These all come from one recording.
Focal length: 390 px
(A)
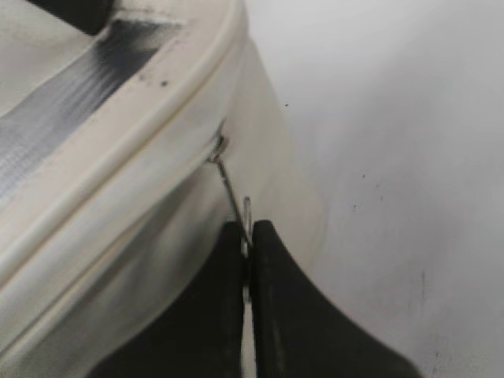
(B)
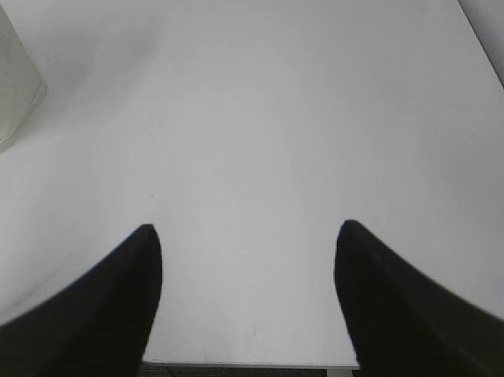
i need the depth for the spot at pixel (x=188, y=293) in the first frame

0.081 m

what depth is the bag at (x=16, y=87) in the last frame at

0.377 m

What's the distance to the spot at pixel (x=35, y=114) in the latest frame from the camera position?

0.435 m

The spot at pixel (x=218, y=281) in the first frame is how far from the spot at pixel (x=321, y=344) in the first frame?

0.030 m

